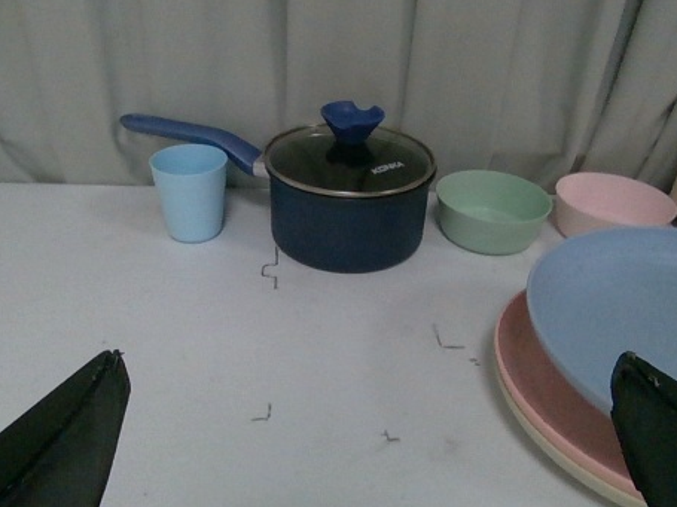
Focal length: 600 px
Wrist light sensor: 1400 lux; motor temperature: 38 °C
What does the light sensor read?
1400 lux
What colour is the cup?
The cup is light blue.
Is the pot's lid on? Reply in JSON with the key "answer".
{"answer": "yes"}
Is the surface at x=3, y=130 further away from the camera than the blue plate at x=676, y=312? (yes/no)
yes
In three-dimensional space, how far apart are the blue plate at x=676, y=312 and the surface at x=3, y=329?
about 53.4 cm
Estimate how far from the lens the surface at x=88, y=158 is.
about 67.0 cm
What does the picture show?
A lidded pot, a cup, two bowls and a stack of plates sit on a white surface in front of a grey curtain, with dark gripper fingers at the edges.
